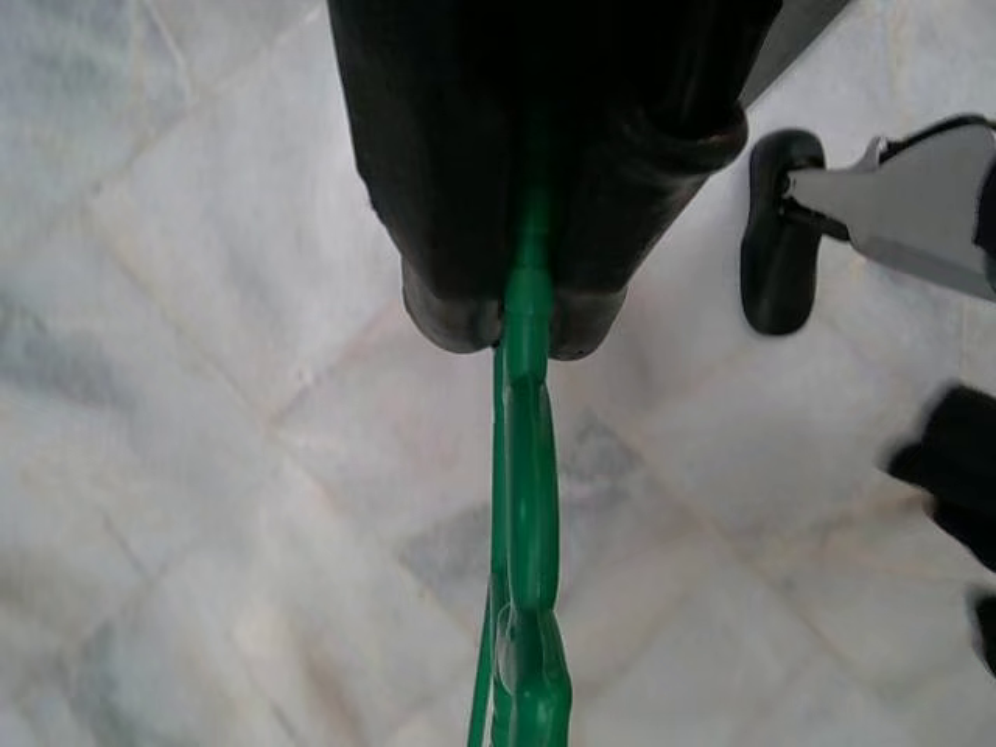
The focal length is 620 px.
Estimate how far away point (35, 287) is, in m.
0.624
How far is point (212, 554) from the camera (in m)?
0.641
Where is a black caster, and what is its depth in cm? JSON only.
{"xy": [780, 248], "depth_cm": 56.1}
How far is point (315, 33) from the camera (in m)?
0.599
